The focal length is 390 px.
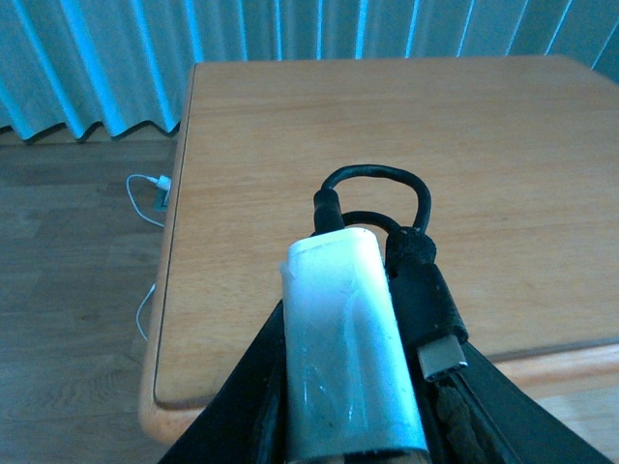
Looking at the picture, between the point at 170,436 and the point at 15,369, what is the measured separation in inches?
29.28

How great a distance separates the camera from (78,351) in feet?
2.39

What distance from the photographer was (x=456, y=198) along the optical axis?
10.38 inches

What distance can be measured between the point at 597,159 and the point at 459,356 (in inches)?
12.95

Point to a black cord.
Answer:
(376, 170)

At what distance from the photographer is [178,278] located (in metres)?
0.21

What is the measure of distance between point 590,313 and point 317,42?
1.07 m

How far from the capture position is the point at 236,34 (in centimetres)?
106.1

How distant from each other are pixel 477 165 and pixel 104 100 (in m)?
1.19

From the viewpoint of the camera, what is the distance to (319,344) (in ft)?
0.23

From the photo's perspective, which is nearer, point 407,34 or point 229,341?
point 229,341

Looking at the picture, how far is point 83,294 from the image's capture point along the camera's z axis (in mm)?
823

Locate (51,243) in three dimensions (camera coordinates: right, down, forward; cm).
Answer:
(-62.1, 1.4, 92.4)

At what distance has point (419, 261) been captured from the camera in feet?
0.28

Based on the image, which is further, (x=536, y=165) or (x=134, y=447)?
(x=134, y=447)

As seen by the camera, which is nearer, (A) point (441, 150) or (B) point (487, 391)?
(B) point (487, 391)

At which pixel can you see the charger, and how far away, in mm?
(334,280), 77 mm

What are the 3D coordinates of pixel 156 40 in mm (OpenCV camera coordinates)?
(-424, -550, 1065)

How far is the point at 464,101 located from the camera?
38.0 centimetres
